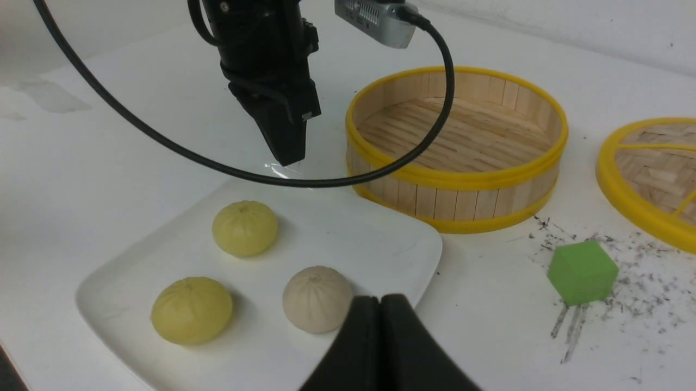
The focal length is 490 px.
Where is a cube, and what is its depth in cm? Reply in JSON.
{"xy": [583, 270], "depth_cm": 36.9}
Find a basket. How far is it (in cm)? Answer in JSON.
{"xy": [474, 186], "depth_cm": 41.8}
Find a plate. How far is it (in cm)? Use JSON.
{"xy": [341, 232], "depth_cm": 45.1}
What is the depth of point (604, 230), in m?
0.45
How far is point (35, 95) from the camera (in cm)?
70.1
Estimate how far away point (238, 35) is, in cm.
31.3
